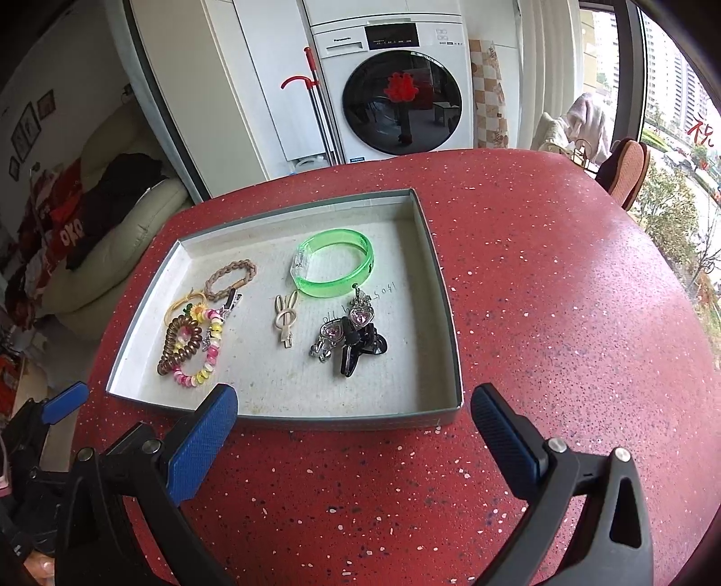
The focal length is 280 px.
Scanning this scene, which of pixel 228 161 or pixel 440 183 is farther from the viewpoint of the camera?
pixel 228 161

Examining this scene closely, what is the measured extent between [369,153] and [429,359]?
3.782 feet

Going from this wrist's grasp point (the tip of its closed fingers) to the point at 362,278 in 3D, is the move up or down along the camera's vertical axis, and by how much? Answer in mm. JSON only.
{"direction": "up", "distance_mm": 60}

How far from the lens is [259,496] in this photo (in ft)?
0.47

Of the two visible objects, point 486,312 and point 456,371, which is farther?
point 486,312

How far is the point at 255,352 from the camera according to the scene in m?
0.21

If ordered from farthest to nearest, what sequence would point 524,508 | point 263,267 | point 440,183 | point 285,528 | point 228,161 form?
point 228,161 > point 440,183 > point 263,267 > point 285,528 > point 524,508

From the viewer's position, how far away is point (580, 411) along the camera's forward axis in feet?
0.42

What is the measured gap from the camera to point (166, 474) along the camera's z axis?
0.05 metres

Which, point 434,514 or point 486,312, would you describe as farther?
point 486,312

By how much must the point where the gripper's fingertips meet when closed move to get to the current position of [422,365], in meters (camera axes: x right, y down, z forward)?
(0.044, 0.001, 0.045)

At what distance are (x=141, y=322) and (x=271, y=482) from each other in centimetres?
21.3

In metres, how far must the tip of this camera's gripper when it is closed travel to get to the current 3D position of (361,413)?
0.05

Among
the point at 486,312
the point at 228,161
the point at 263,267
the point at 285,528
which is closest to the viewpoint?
the point at 285,528

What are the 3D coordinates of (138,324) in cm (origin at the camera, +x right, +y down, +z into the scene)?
(-22.4, 1.7, 22.6)

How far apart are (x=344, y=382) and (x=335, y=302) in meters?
0.07

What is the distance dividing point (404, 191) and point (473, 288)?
115 mm

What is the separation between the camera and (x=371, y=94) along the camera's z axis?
861 millimetres

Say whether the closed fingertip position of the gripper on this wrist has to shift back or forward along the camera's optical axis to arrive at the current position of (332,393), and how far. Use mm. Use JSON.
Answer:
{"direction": "forward", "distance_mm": 47}

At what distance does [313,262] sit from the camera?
257 millimetres

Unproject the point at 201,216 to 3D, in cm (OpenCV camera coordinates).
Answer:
(-25.8, -15.7, 40.4)

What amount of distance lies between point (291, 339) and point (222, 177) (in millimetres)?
951

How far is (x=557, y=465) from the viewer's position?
0.05 m

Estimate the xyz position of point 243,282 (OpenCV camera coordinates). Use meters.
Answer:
(-0.106, -0.025, 0.254)

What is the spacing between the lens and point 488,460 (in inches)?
5.19

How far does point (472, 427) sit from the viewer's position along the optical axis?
0.15 m

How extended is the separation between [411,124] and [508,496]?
1230mm
